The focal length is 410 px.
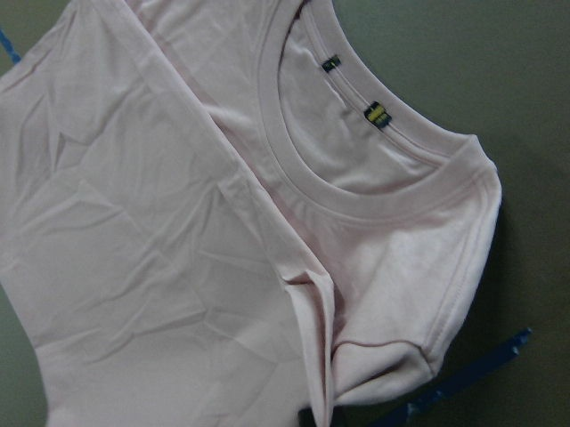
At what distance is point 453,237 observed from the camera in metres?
0.24

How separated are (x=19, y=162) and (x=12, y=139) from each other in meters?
0.03

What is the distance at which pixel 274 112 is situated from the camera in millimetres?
300

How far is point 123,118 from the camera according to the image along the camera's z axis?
34.8 centimetres

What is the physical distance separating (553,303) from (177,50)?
1.040ft

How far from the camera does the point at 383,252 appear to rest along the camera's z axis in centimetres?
26.1

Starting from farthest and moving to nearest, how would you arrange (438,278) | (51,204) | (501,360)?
(51,204) > (501,360) > (438,278)

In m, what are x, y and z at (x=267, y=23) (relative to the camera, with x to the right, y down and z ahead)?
(-0.014, -0.139, 0.303)

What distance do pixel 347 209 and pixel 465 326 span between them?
4.04 inches

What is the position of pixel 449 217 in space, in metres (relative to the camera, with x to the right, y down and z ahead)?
(0.099, 0.003, 0.250)

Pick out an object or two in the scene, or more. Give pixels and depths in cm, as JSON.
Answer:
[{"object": "collar", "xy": [374, 203], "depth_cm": 27.2}]

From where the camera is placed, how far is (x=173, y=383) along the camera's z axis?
323 mm

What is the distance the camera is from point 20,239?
0.39 metres

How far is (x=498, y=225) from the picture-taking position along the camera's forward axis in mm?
247

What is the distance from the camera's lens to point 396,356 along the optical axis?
0.651 ft

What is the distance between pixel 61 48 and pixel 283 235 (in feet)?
0.91

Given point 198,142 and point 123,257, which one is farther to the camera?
point 123,257

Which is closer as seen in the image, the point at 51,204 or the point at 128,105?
the point at 128,105
